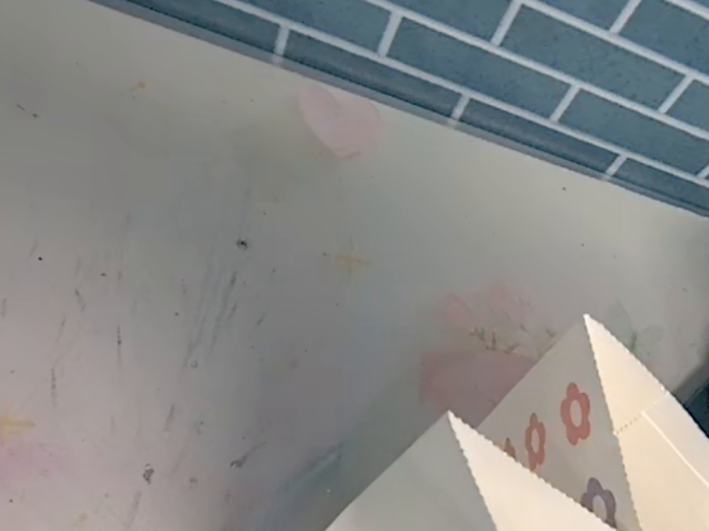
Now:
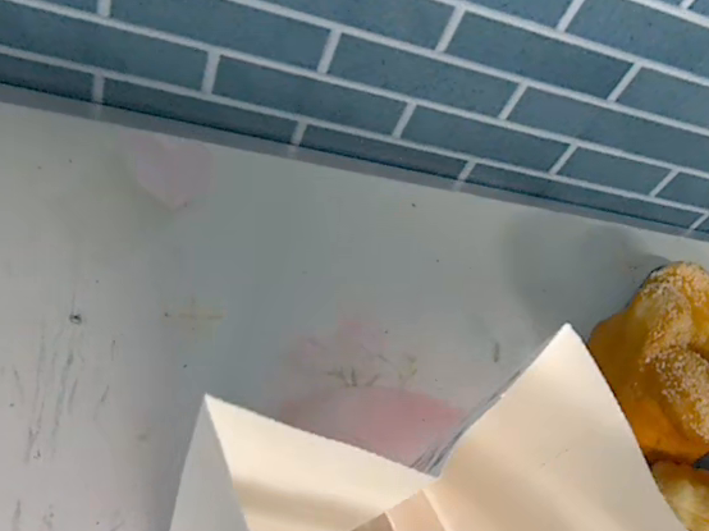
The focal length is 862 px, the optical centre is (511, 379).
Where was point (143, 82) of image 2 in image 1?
[325, 38]
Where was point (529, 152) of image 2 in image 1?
[682, 151]
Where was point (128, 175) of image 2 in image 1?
[302, 121]
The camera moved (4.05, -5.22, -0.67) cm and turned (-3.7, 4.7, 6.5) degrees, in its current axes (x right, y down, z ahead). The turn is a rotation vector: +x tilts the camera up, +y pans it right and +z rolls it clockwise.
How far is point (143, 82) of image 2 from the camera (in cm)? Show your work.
In image 1: (325, 38)
Lens distortion: small, but non-square pixels can throw off triangulation
Estimated depth ≈ 55.0 cm
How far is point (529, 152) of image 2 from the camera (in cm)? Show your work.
In image 1: (682, 151)
Lens distortion: small, but non-square pixels can throw off triangulation
Estimated depth ≈ 64.5 cm
